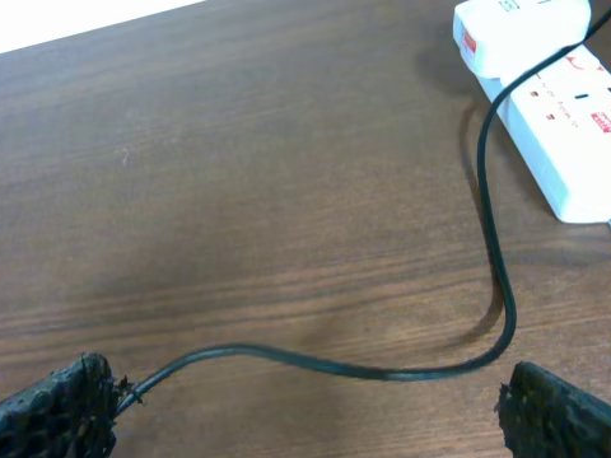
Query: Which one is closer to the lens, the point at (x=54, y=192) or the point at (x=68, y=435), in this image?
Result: The point at (x=68, y=435).
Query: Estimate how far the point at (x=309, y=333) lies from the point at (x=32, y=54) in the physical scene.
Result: 50 cm.
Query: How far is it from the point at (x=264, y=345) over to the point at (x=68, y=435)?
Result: 14 cm.
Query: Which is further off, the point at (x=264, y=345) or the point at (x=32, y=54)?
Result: The point at (x=32, y=54).
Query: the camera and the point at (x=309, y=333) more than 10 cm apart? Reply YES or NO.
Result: YES.
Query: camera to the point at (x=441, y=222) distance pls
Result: 23 cm.
